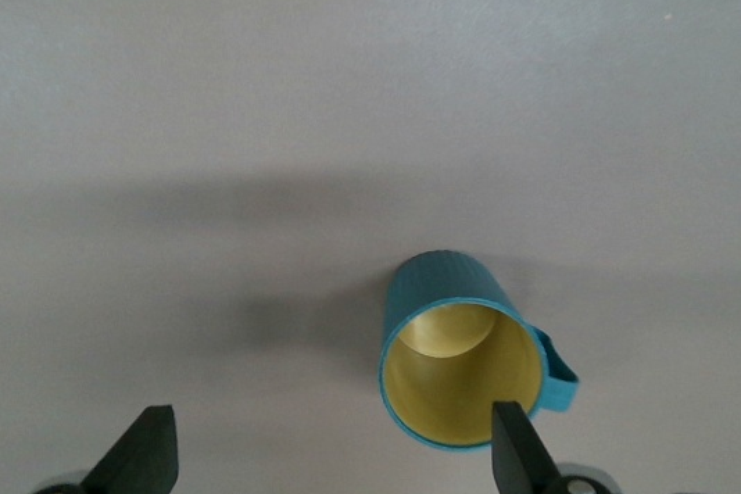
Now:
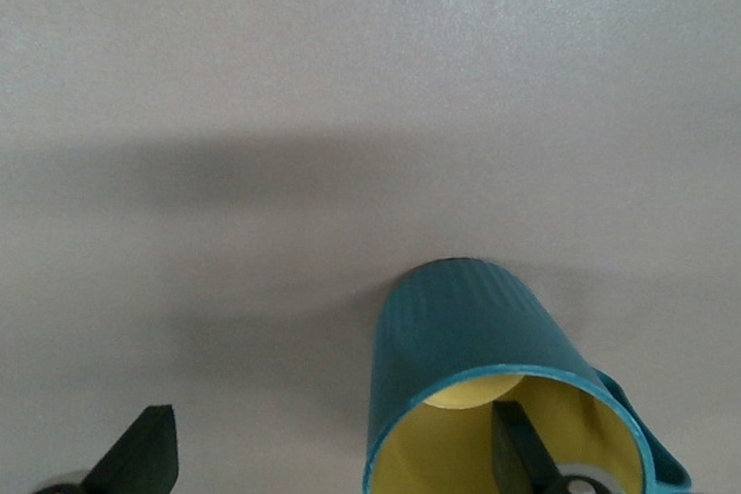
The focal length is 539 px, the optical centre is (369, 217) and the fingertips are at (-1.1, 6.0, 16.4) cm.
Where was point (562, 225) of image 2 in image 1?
[512, 229]
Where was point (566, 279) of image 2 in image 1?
[515, 266]
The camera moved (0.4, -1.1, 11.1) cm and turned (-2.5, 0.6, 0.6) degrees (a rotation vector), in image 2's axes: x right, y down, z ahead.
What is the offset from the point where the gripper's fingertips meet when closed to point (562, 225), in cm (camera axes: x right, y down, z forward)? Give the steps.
Same point in image 1: (512, 229)
Lens distortion: small
Corrected for the turn = (512, 229) rotated by (2.5, -0.6, -0.6) degrees = (506, 204)
Parallax in x = 506 - 562 = -56 px
Pixels from centre = 506 - 369 = 137 px
Depth = (focal length · move right - pixels from centre · move ahead) / parallax = (539 · 0.4 - 137 · 11.1) / (-56) = (215.6 - 1520.7) / (-56) = -1305.1 / (-56) = 23.3 cm
Right of the camera = (x - centre x) · depth / focal length = (562 - 369) · 23.3 / 539 = 8.3 cm
Down from the camera = (y - centre y) · depth / focal length = (225 - 217) · 23.3 / 539 = 0.3 cm
Offset = (right, down, depth) - fingertips = (8.3, 0.3, 23.3) - (-1.1, 6.0, 16.4) = (9.4, -5.7, 6.9) cm
Would closing now pinch that exact spot? no
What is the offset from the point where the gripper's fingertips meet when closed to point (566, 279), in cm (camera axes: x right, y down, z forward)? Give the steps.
Same point in image 1: (515, 266)
Lens distortion: small
Corrected for the turn = (515, 266) rotated by (2.5, -0.6, -0.6) degrees = (509, 241)
Parallax in x = 509 - 566 = -57 px
Pixels from centre = 509 - 369 = 140 px
Depth = (focal length · move right - pixels from centre · move ahead) / parallax = (539 · 0.4 - 140 · 11.1) / (-57) = (215.6 - 1554) / (-57) = -1338.4 / (-57) = 23.5 cm
Right of the camera = (x - centre x) · depth / focal length = (566 - 369) · 23.5 / 539 = 8.6 cm
Down from the camera = (y - centre y) · depth / focal length = (279 - 217) · 23.5 / 539 = 2.7 cm
Offset = (right, down, depth) - fingertips = (8.6, 2.7, 23.5) - (-1.1, 6.0, 16.4) = (9.7, -3.3, 7.1) cm
Would closing now pinch that exact spot? no
